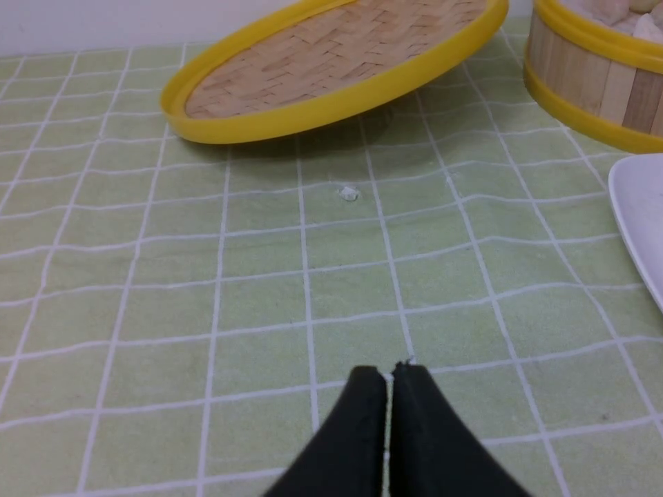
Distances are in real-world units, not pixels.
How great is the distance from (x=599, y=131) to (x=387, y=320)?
0.722 feet

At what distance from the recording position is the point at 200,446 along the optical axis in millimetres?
269

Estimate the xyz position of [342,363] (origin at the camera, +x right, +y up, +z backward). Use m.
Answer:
(0.005, -0.055, -0.295)

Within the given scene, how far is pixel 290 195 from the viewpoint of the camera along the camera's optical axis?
0.40 meters

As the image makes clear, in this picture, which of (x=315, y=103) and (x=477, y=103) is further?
(x=477, y=103)

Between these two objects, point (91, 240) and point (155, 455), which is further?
point (91, 240)

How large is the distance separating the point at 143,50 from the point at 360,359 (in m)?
0.42

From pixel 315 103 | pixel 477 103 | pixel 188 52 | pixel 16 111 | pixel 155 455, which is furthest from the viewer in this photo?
pixel 188 52

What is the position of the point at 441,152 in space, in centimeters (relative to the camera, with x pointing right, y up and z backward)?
(7.5, 6.6, -42.3)

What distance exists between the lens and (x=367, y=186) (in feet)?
1.31

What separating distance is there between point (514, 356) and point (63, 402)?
0.21 meters

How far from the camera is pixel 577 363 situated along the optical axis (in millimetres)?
281

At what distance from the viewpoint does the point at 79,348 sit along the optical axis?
12.44 inches

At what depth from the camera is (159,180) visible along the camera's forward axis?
0.42m

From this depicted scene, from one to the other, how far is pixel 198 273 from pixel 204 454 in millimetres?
115

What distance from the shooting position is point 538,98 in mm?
466

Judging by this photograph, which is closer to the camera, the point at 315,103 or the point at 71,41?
the point at 315,103

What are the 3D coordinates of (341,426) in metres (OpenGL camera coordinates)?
(0.001, -0.026, -0.090)

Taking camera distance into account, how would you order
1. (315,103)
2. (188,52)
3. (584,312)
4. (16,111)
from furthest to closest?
(188,52) → (16,111) → (315,103) → (584,312)

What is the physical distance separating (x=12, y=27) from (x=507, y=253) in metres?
0.50

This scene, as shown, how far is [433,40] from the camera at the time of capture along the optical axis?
1.446 feet

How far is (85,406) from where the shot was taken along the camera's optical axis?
0.949 ft

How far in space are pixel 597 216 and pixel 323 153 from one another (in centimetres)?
18.5
